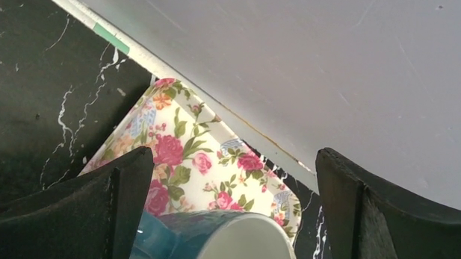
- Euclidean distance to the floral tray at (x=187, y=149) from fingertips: 13 cm
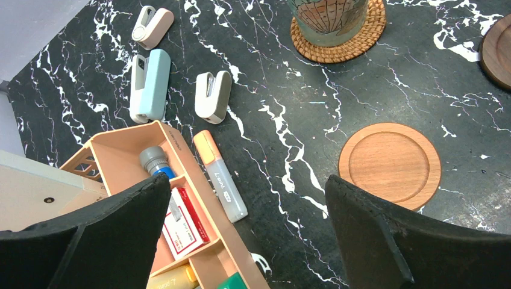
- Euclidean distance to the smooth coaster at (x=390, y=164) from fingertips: 17 cm
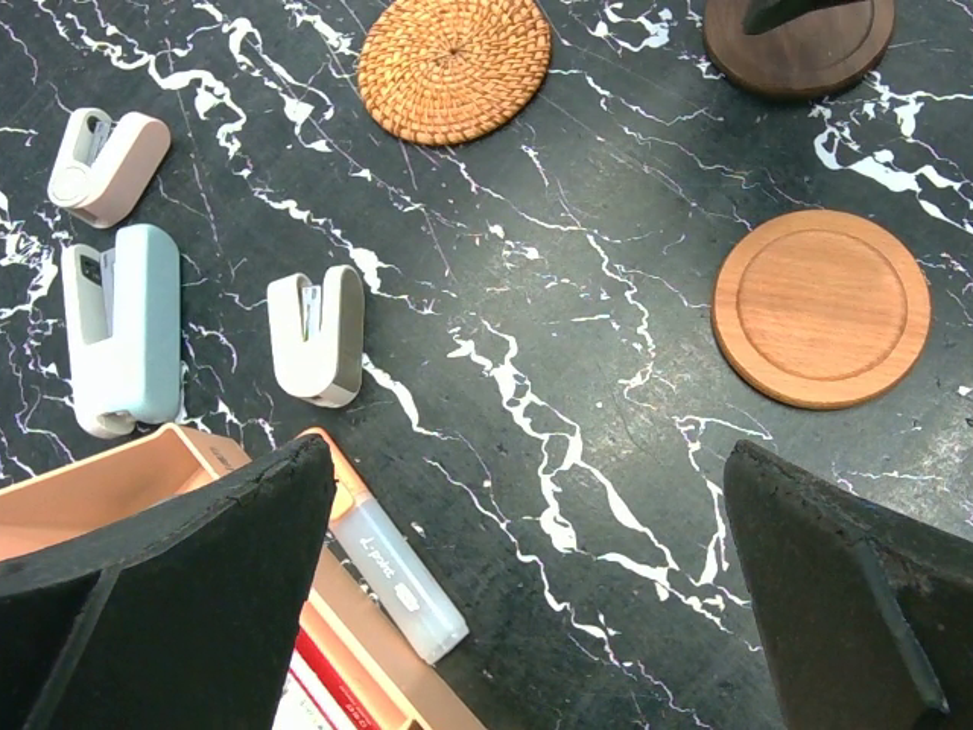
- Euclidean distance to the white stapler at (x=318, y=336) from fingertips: 18 cm
